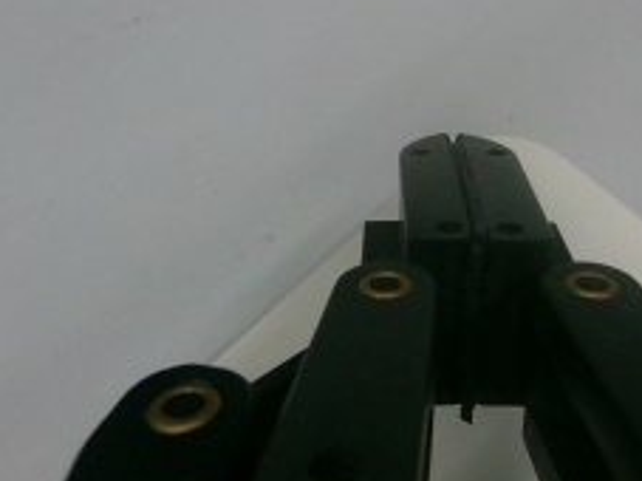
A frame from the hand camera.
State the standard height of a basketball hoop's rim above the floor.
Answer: A standard basketball rim is 10 feet (about 3.05 metres) above the floor.
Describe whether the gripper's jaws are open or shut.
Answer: Shut, or very nearly so
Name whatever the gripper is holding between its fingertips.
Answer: The gripper doesn't appear to be holding anything.
Of the spot at pixel (255, 233) and the spot at (94, 63), which sits deeper in the scene?
Answer: The spot at (94, 63)
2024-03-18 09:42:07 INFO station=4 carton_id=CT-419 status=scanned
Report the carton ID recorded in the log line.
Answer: The carton ID recorded is CT-419.
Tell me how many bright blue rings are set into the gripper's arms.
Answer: The rings visible on the gripper's arms are brass-coloured, not blue, and there are three of them.
What's the camera depth reading for the spot at pixel (111, 157)? Write numbers in words.
Answer: Seven inches
How far does the spot at pixel (244, 21) lie from the point of view of this shot? Write numbers in words.
Answer: Seven inches
